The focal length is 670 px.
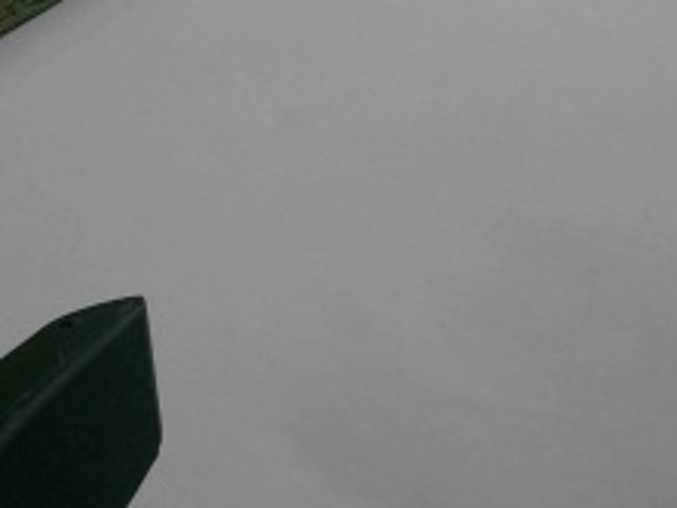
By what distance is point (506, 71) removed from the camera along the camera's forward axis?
11.54 inches

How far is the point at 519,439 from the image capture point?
18.6 cm

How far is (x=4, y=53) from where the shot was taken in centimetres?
40.5

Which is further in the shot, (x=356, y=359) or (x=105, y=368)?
(x=356, y=359)

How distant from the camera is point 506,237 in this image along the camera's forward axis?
0.766ft

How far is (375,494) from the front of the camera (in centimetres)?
18.6

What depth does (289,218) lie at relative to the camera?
0.871 ft

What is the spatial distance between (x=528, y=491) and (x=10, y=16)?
1.308ft

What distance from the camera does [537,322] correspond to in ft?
0.684

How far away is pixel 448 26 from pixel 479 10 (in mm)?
18

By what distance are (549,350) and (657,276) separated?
4.5cm

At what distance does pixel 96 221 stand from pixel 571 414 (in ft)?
0.680

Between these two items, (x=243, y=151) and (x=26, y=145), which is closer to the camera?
(x=243, y=151)

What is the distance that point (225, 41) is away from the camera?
36.2 centimetres

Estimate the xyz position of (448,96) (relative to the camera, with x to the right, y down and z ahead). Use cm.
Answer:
(4.9, -6.9, 29.1)

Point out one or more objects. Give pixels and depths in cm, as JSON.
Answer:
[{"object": "white table", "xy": [522, 157], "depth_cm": 25.7}]

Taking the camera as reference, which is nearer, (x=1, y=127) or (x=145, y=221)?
(x=145, y=221)

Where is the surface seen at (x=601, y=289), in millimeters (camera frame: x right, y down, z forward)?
(86, 11, 210)
